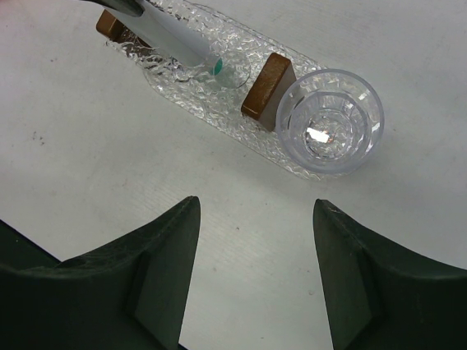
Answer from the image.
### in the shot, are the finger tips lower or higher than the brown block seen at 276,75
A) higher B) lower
B

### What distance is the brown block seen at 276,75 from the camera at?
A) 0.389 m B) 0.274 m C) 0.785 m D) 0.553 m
B

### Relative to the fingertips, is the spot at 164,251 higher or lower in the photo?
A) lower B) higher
A

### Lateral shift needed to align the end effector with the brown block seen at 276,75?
Right: 0.016 m.

